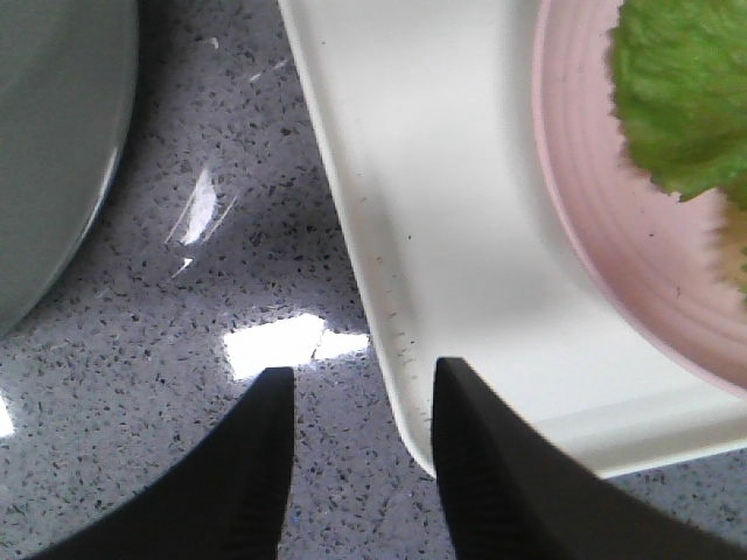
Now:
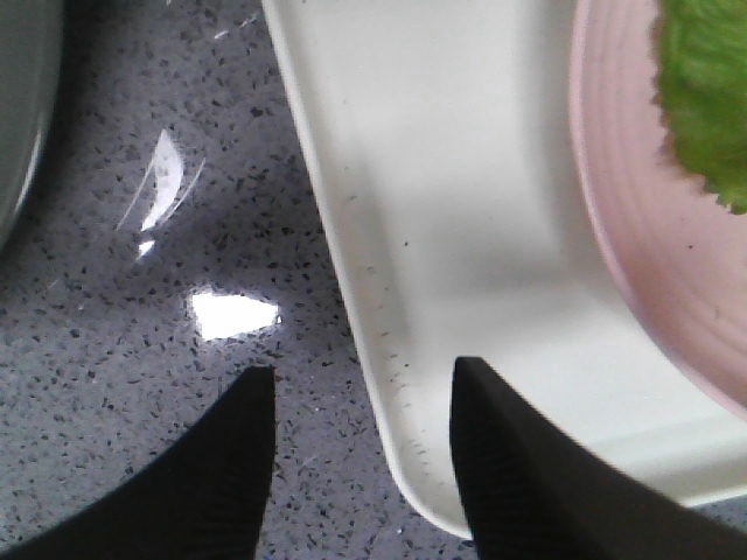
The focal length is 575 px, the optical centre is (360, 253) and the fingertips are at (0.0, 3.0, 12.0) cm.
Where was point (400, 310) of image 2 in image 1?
[406, 294]
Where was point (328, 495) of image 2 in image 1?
[347, 460]
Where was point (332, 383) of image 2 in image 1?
[349, 359]
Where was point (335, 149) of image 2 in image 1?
[349, 160]
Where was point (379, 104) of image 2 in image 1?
[385, 121]
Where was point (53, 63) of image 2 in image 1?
[129, 99]
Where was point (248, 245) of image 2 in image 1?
[278, 241]
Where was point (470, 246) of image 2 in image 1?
[464, 239]
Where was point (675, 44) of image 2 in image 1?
[625, 67]
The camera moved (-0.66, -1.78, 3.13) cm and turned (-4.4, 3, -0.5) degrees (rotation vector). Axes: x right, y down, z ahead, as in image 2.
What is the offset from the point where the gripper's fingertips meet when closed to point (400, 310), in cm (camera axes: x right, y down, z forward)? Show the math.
Same point in image 1: (406, 294)
Lens distortion: small
Corrected for the turn = (406, 294) rotated by (4.4, -3, 0.5) degrees = (376, 250)
Shift in y = 250 − 310 = -60 px
Pixels from centre = 250 − 253 = -3 px
Depth = (focal length × move down − pixels from centre × move ahead) / shift = (575 × (-1.78) − (-3) × 3.13) / (-60) = (-1023.5 − (-9.39)) / (-60) = -1014.11 / (-60) = 16.9 cm
Right of the camera = (x − centre x) × depth / focal length = (400 − 360) × 16.9 / 575 = 1.2 cm
Down from the camera = (y − centre y) × depth / focal length = (310 − 253) × 16.9 / 575 = 1.7 cm
From the fingertips = (right, down, depth) − fingertips = (1.2, 1.7, 16.9) − (0.0, 3.0, 12.0) = (1.2, -1.3, 4.9) cm
Would closing now pinch that exact spot? no
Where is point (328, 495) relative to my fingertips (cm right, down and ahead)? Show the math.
Same point in image 1: (347, 460)
Lens distortion: small
Corrected for the turn = (347, 460) rotated by (4.4, -3, 0.5) degrees = (316, 412)
Shift in y = 412 − 495 = -83 px
Pixels from centre = 412 − 253 = 159 px
Depth = (focal length × move down − pixels from centre × move ahead) / shift = (575 × (-1.78) − 159 × 3.13) / (-83) = (-1023.5 − 497.67) / (-83) = -1521.17 / (-83) = 18.3 cm
Right of the camera = (x − centre x) × depth / focal length = (328 − 360) × 18.3 / 575 = -1.0 cm
Down from the camera = (y − centre y) × depth / focal length = (495 − 253) × 18.3 / 575 = 7.7 cm
From the fingertips = (right, down, depth) − fingertips = (-1.0, 7.7, 18.3) − (0.0, 3.0, 12.0) = (-1.0, 4.7, 6.3) cm
Would closing now pinch that exact spot? no
